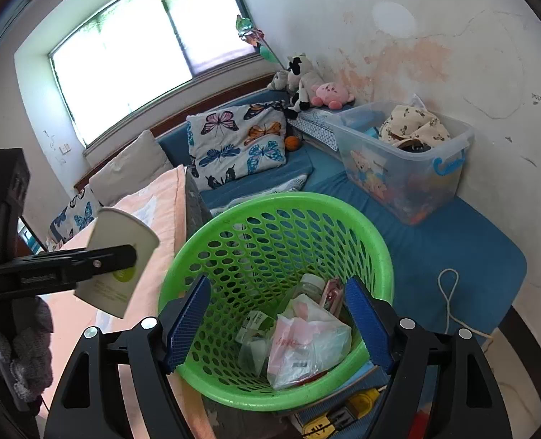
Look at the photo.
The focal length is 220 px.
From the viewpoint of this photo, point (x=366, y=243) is 0.22 meters away.
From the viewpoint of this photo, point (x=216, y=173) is 1.17 meters away.
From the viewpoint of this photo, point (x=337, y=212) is 0.27 meters away.
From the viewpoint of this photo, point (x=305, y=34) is 0.93 meters away.
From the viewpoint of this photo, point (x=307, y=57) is 1.08 meters away.
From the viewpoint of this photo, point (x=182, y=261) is 0.28 meters away.
